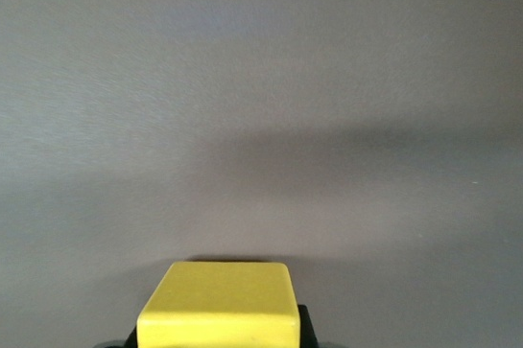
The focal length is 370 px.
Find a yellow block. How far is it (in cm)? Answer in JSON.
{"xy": [219, 322], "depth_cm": 11.7}
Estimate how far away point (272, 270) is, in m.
0.154
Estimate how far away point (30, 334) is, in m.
0.175
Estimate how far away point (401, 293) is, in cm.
17.4
